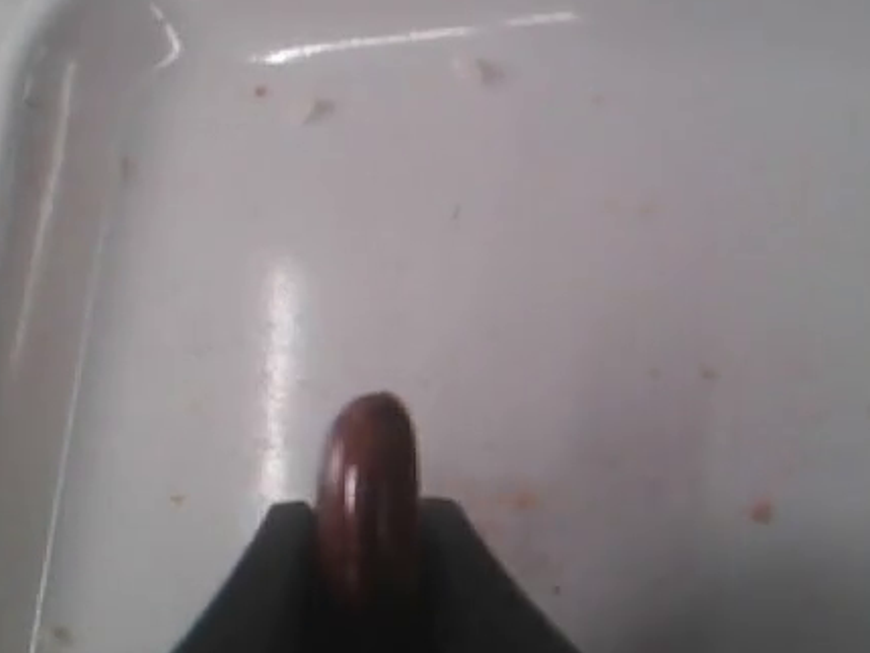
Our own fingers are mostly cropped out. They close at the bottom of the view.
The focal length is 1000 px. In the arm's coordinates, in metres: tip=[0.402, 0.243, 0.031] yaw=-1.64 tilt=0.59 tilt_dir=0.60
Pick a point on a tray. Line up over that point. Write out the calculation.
Tray: at (621, 185)
Going straight down, the gripper lands at: (408, 596)
Gap right in the picture ≈ 0.028 m
Gap up in the picture ≈ 0.056 m
Picture right, in the arm's axes = (cos(yaw), sin(yaw)) = (cos(-1.64), sin(-1.64)) = (-0.069, -0.998)
Picture up, in the arm's axes = (-sin(yaw), cos(yaw)) = (0.998, -0.069)
Move = gap right × picture right + gap up × picture up = 0.028 × (-0.069, -0.998) + 0.056 × (0.998, -0.069) = (0.054, -0.032) m
Target = tip + move = (0.402, 0.243) + (0.054, -0.032) = (0.456, 0.211) m
Distance to move = √(0.054² + (-0.032)²) = 0.063 m
Lined up to begin with (within 0.02 m)? 0.063 ≥ 0.02, so no
